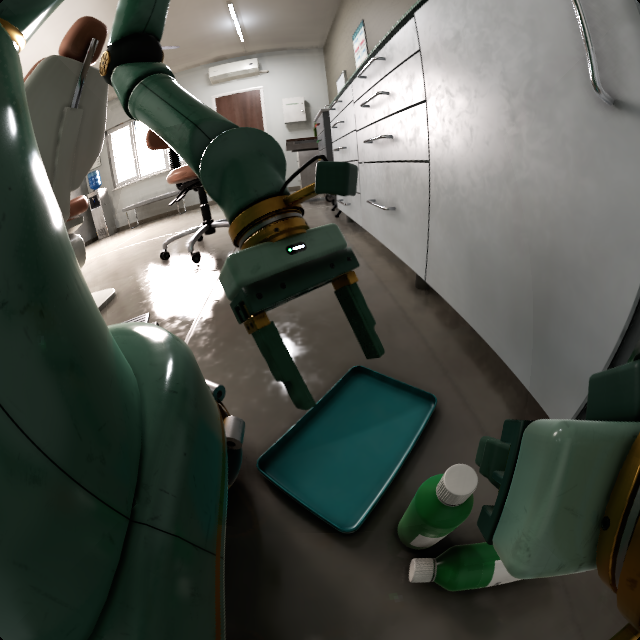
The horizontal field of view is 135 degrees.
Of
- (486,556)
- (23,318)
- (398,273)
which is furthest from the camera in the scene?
(398,273)

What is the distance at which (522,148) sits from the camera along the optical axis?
241 mm

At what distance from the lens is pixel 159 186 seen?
3.968 metres

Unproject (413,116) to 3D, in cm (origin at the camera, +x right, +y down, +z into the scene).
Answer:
(22.4, -48.7, 49.5)

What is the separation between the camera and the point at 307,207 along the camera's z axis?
2.469m

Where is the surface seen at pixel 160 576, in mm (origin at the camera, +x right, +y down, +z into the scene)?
(-76, 123, 71)

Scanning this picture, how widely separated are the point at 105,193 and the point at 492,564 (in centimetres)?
614.0

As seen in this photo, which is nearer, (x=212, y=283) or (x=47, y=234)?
(x=47, y=234)

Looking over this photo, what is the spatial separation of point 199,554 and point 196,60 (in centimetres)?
544.5

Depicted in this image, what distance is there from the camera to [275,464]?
1.218 ft

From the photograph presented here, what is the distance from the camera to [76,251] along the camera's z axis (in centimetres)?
84.1

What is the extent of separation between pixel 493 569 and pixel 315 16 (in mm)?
4669

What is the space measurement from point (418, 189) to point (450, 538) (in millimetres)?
698

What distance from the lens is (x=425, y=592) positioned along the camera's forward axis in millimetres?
185

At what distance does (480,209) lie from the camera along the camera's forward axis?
37.8cm

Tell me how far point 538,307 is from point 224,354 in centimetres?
63.5

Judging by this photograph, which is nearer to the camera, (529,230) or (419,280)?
(529,230)

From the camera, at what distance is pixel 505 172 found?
0.958 ft

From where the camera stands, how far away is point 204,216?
1.430 meters

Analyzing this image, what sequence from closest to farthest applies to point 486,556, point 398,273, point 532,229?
1. point 486,556
2. point 532,229
3. point 398,273

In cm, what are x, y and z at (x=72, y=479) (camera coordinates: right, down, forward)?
(-10.0, 6.4, 6.3)

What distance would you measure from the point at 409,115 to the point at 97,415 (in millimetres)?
764
